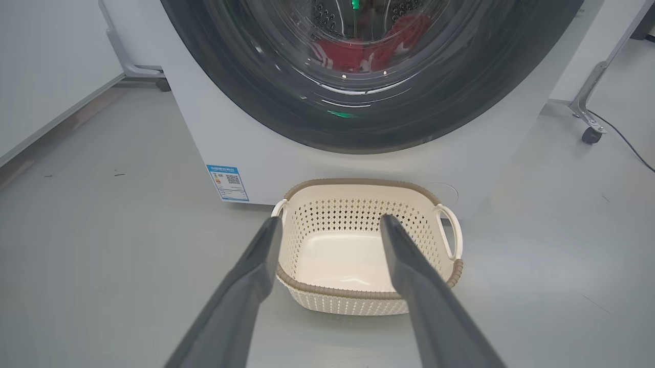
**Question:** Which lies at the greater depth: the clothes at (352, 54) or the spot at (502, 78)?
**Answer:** the clothes at (352, 54)

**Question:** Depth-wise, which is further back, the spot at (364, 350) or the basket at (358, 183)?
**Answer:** the basket at (358, 183)

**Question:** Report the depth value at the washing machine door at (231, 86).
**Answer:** 13.8 in

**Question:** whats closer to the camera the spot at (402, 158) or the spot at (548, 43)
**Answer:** the spot at (548, 43)

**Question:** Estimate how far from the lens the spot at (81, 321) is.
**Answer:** 14.9 in

